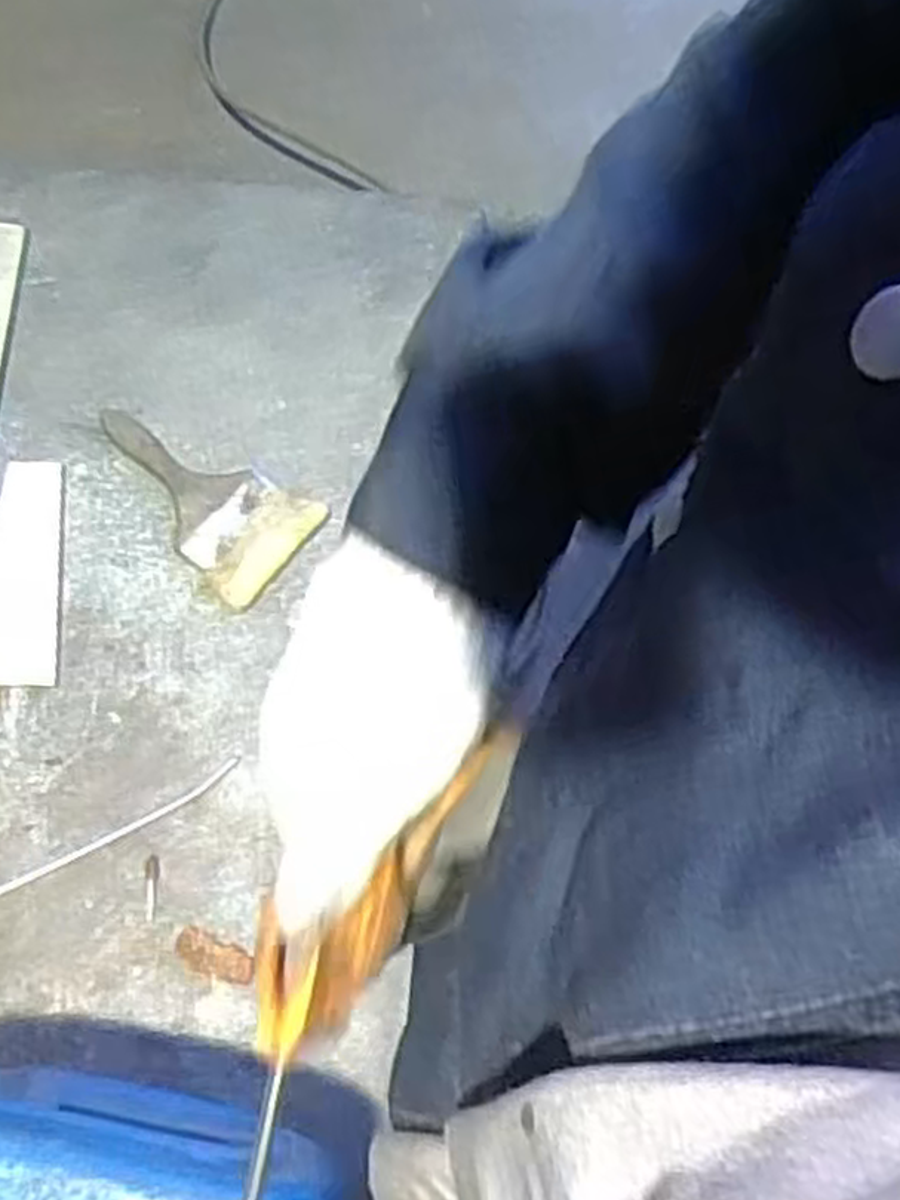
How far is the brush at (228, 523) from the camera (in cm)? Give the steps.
Edges: (99, 416), (324, 524)
True span parallel to the image plane ≈ 20.0 cm
Span in pixels = √((324 − 99)² + (524 − 416)²) = 250 px
Focal length ≈ 1150 px
Distance = focal length × true span ÷ span in pixels = 1150 × 20.0 ÷ 250 = 92.0 cm
